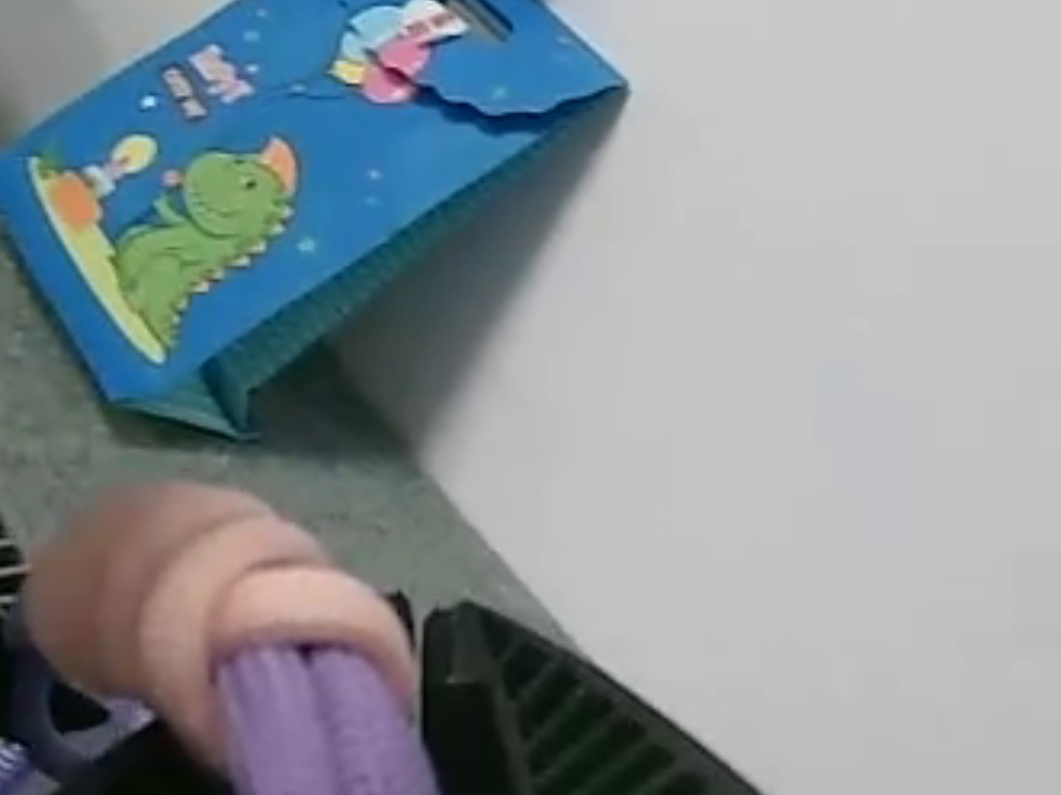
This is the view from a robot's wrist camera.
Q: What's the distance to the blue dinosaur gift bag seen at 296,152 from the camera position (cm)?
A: 68.6 centimeters.
